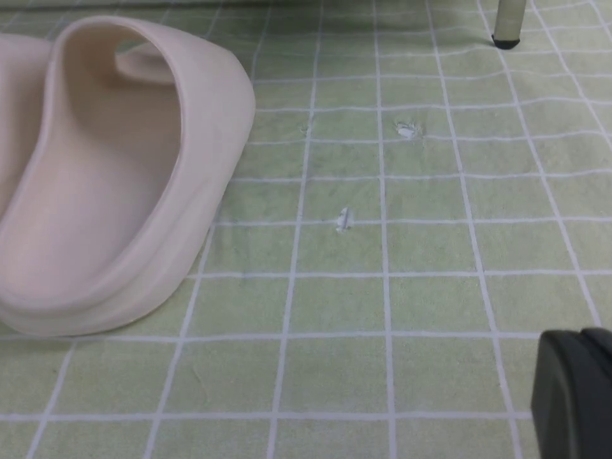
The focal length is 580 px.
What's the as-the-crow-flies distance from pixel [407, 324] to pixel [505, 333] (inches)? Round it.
2 inches.
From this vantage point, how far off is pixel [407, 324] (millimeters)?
276 millimeters.
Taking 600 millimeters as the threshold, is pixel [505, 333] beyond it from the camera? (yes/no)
No.
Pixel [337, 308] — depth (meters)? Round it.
0.29 meters.
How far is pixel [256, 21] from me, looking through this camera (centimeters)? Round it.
53 centimeters.
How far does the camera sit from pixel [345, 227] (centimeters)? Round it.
33 centimeters.
